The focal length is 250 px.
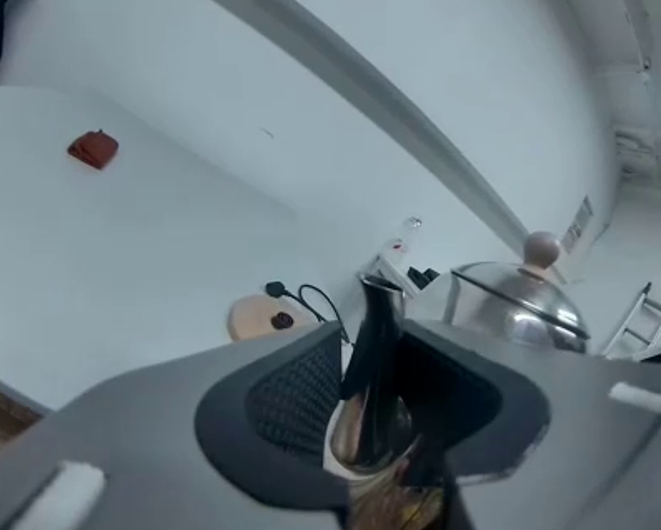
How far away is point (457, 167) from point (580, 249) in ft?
6.777

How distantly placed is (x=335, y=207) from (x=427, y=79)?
75.5 centimetres

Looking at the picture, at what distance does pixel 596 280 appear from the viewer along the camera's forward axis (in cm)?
186.5

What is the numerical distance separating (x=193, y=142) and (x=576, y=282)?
3.562 meters

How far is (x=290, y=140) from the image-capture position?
1016 millimetres

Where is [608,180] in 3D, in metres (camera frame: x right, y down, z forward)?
(2.923, -0.716, 1.585)

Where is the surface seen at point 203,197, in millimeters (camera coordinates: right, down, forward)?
(-372, -180, 693)

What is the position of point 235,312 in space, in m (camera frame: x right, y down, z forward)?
(-0.148, 0.077, 0.400)

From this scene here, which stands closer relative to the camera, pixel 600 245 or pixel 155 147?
pixel 155 147

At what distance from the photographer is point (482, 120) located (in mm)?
1005

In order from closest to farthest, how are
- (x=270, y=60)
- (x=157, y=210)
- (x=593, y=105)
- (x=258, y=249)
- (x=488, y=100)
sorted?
1. (x=157, y=210)
2. (x=258, y=249)
3. (x=270, y=60)
4. (x=488, y=100)
5. (x=593, y=105)

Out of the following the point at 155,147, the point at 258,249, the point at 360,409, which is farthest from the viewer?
the point at 155,147

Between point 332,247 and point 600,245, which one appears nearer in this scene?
point 332,247

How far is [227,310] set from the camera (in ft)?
1.358

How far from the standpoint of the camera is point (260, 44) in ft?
2.563

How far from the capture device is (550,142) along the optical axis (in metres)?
1.176

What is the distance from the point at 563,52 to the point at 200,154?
2341 mm

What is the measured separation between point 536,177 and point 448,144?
845mm

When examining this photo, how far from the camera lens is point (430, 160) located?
1.197 metres

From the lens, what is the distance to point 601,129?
1245mm

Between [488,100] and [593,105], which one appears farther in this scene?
[593,105]

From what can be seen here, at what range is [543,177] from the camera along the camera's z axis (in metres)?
1.300

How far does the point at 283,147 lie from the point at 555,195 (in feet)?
6.505
